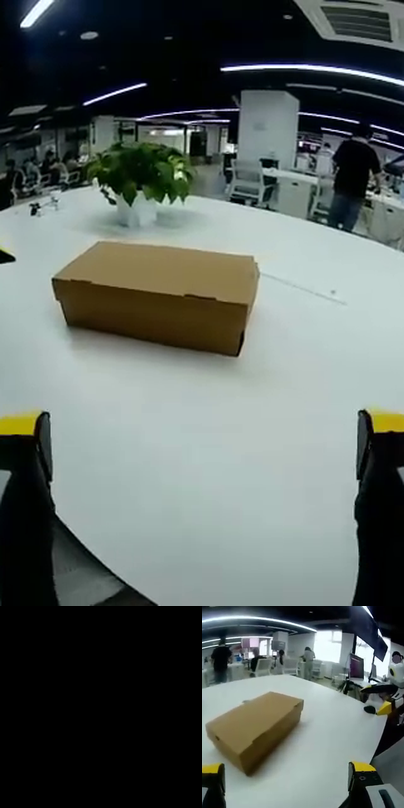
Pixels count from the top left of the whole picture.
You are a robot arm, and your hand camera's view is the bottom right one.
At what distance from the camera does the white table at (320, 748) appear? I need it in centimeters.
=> 32.5 cm
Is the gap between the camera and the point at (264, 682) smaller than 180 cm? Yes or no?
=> yes
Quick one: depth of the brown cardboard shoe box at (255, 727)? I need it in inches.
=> 9.1 in
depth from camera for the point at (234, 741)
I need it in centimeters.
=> 18.1 cm
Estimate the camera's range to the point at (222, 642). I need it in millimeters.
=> 1822 mm
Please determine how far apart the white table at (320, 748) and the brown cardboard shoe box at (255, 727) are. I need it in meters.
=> 0.203 m
